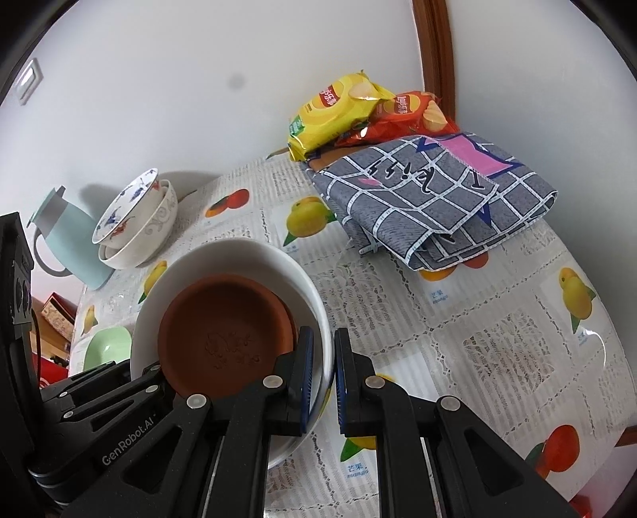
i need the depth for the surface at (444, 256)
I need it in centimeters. ~20.6 centimeters
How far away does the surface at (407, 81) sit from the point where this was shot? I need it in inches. ~15.7 inches
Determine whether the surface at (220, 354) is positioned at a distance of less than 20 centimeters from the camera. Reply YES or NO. YES
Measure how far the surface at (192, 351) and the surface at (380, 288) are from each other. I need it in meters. ~0.170 meters
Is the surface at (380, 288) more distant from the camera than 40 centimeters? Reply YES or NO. NO
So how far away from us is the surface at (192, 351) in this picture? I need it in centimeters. ~11.4 centimeters
